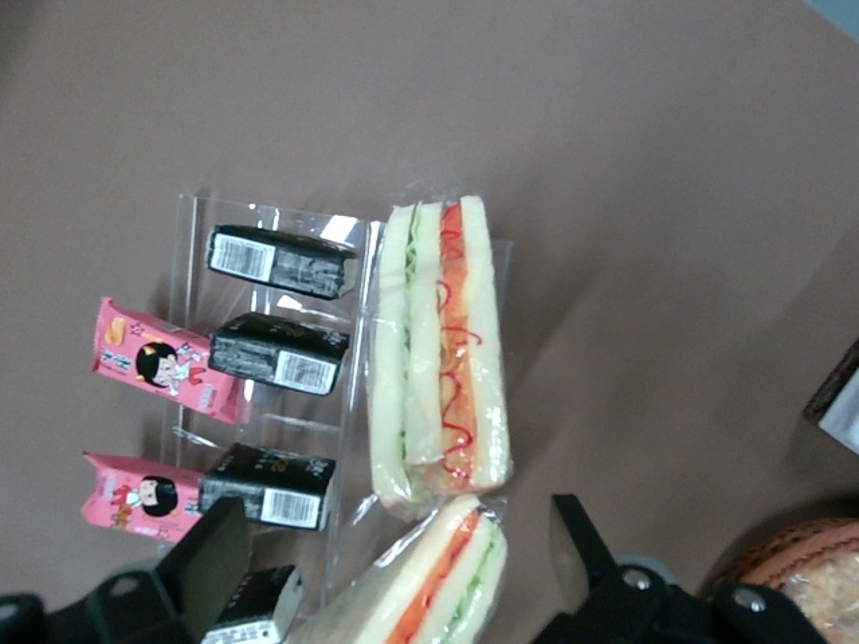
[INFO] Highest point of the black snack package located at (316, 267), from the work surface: 145 millimeters
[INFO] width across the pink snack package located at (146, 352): 50 millimeters
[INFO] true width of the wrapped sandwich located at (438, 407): 54 millimeters
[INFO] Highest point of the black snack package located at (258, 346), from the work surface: 145 millimeters
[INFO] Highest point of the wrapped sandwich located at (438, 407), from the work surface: 255 millimeters
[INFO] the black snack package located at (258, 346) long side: 73 millimeters
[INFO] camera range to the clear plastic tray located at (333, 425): 439 millimeters
